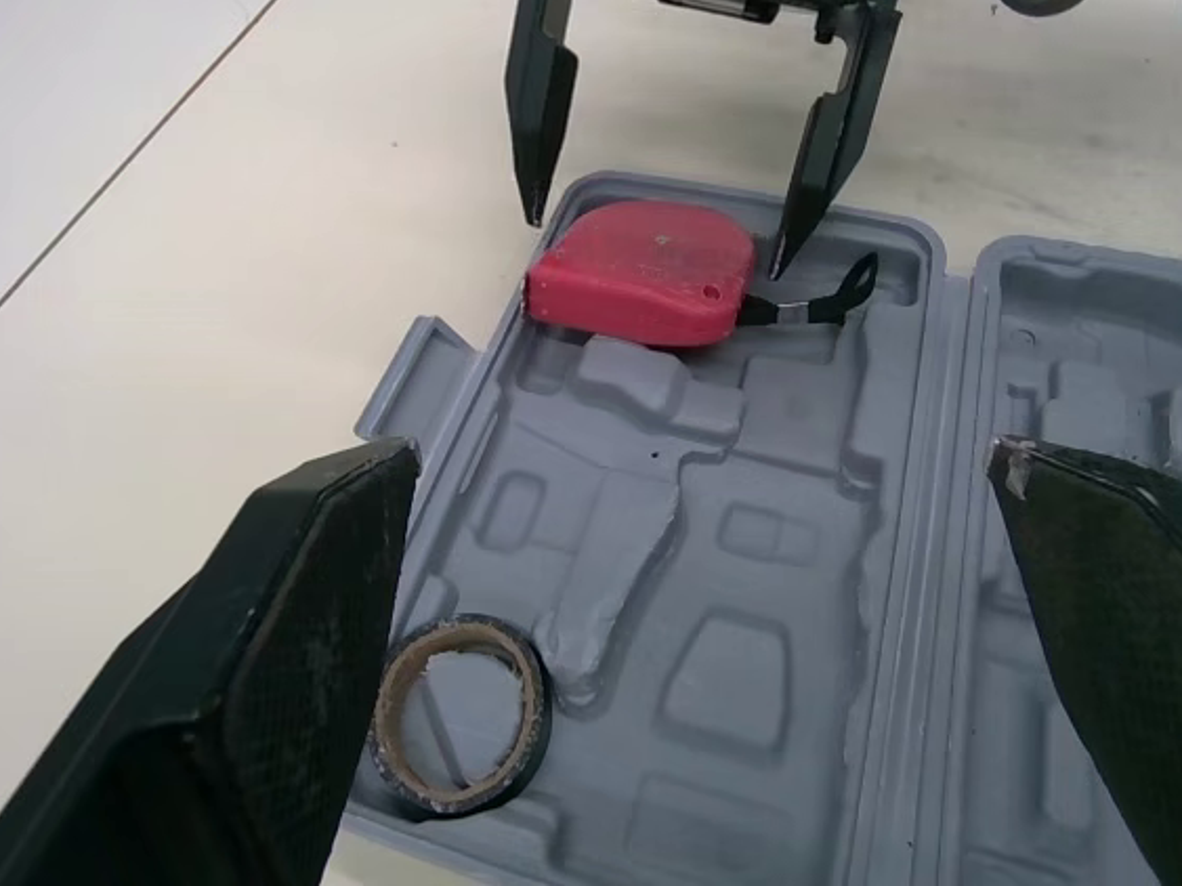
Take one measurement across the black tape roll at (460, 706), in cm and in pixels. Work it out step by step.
Real size ≈ 4.2 cm
Edge pixels: (460, 616), (460, 815)
Size in the image = 815 − 616 = 199 px
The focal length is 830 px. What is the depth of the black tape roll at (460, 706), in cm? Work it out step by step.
Distance from the camera = focal length × real size ÷ size in the image = 830 × 4.2 ÷ 199 = 17.5 cm
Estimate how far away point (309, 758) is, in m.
0.068
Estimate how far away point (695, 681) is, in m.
0.191
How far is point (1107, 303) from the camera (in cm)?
24.0
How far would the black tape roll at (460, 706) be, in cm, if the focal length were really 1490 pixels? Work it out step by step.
Distance from the camera = focal length × real size ÷ size in the image = 1490 × 4.2 ÷ 199 = 31.4 cm
